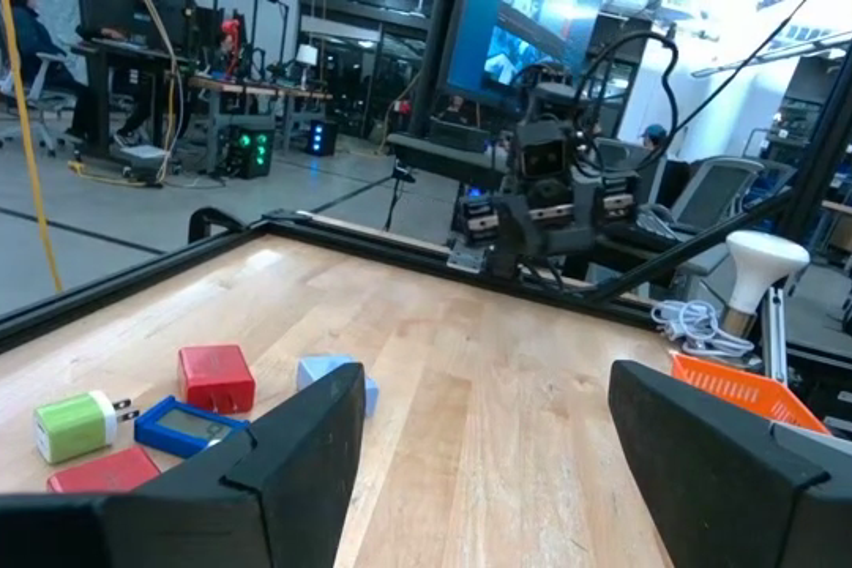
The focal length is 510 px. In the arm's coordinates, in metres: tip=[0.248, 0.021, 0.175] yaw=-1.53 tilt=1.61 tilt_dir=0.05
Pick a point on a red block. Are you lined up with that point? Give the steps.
Red block: pixel (215, 376)
Going straight down, the gripper lands: below the image
Error right in the image ≈ -0.142 m
Error up in the image ≈ 0.230 m
Image right, in the arm's axes = (cos(yaw), sin(yaw)) = (cos(-1.53), sin(-1.53)) = (0.041, -0.999)
Image up, in the arm's axes = (-sin(yaw), cos(yaw)) = (0.999, 0.041)
Move = error right · image right + error up · image up = -0.142 · (0.041, -0.999) + 0.230 · (0.999, 0.041) = (0.224, 0.151) m
New position = tip + move = (0.248, 0.021) + (0.224, 0.151) = (0.472, 0.172) m
Distance to move = √(0.224² + 0.151²) = 0.270 m
Lined up (within 0.02 m)? 0.270 ≥ 0.02, so no
